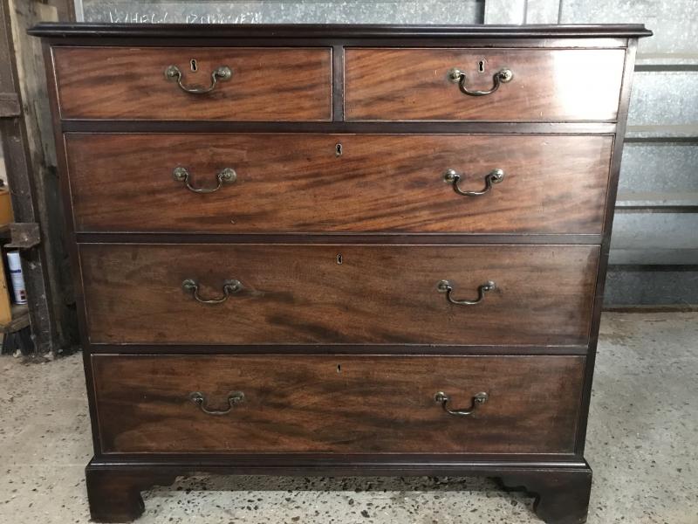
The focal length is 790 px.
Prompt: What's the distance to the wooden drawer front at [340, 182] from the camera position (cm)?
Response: 151.5 cm.

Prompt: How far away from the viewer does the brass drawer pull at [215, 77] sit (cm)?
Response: 145.8 cm.

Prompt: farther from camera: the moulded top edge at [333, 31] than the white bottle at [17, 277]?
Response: No.

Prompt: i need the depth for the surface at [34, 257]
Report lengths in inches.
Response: 91.0 in.

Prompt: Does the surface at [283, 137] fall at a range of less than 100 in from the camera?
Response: Yes.

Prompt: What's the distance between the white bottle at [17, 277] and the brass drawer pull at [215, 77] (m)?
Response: 1.297 m.

